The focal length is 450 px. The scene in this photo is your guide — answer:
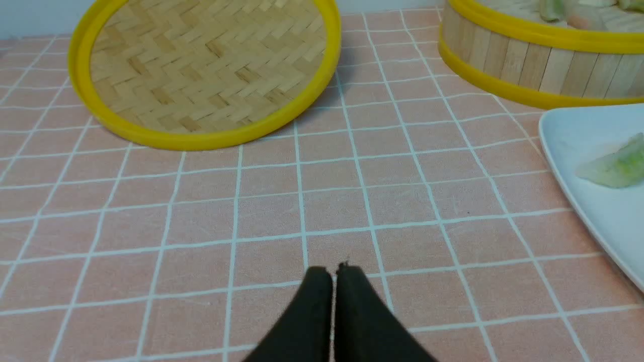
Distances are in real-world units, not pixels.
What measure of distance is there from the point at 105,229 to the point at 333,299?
257 millimetres

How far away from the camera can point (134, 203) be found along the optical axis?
0.332 m

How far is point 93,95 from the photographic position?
0.385 m

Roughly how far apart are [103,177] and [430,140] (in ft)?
0.868

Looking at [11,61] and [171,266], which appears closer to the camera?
[171,266]

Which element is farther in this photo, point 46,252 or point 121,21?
point 121,21

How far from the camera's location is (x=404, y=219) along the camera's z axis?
31.5 cm

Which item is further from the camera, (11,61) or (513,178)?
(11,61)

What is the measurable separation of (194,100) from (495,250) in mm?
267

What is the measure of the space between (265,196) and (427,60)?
0.846ft

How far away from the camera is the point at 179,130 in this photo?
0.375 metres

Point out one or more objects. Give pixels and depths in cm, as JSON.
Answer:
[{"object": "plate", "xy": [598, 211], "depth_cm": 31.5}]

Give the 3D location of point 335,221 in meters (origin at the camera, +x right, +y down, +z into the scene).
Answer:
(0.008, 0.025, 0.314)

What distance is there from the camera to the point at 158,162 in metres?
0.367

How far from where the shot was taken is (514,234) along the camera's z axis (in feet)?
0.996

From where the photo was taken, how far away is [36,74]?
483 mm

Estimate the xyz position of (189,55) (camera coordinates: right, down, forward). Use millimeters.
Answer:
(-121, -118, 410)

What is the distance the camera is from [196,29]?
42.2cm
